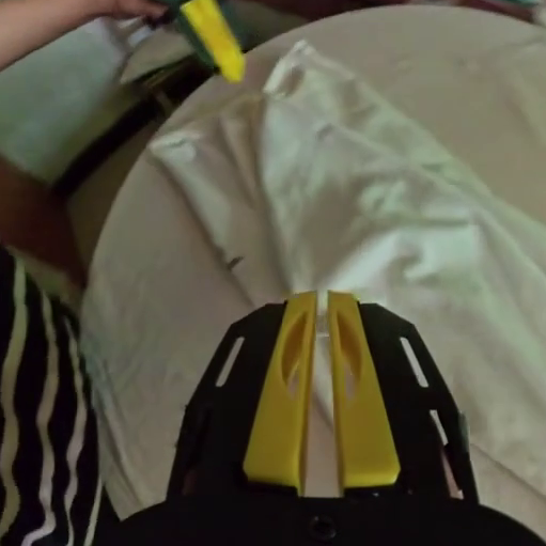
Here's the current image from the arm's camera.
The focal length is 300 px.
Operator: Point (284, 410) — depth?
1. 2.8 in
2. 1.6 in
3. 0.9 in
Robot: 1
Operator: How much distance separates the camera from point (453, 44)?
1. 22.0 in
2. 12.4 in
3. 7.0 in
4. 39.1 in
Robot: 2
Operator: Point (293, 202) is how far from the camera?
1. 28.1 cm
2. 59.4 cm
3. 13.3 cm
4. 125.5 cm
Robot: 1
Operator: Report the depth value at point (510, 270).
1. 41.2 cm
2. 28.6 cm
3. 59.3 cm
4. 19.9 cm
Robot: 4
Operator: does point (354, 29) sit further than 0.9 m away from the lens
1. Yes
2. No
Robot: 2
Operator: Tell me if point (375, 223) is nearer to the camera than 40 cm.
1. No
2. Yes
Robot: 2
